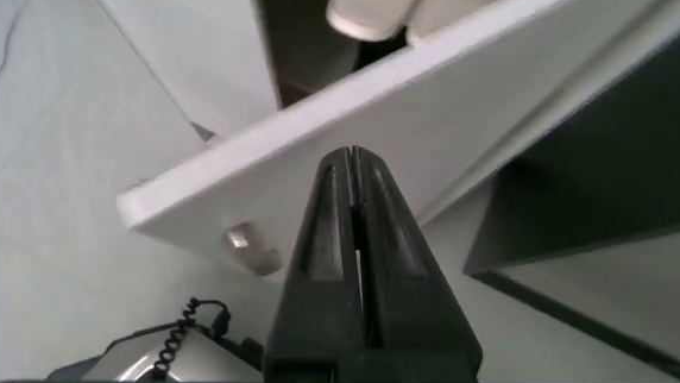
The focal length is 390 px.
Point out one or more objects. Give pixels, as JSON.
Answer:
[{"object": "open door", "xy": [457, 112]}, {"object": "handle", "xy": [249, 245]}]

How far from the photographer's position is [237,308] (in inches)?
33.22

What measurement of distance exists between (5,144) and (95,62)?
0.309 metres

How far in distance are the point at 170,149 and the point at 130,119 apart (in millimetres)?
145

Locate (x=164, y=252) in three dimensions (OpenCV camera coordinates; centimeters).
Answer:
(-41.0, 14.3, 88.4)

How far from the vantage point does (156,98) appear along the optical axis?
0.975 metres

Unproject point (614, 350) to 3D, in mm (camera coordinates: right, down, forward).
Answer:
(584, 339, 852)

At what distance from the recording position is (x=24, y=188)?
912mm

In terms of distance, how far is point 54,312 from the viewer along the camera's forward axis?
0.869 metres

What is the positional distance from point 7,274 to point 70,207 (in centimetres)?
22.5

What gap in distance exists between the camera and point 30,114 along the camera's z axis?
0.968 metres

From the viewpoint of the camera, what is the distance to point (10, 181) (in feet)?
3.018

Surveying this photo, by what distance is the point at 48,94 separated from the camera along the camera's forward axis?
0.984m

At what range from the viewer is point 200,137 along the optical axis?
0.940 m

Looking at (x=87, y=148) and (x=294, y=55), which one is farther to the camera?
(x=87, y=148)

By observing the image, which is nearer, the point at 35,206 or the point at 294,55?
the point at 294,55

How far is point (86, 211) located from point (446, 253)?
33.89 inches
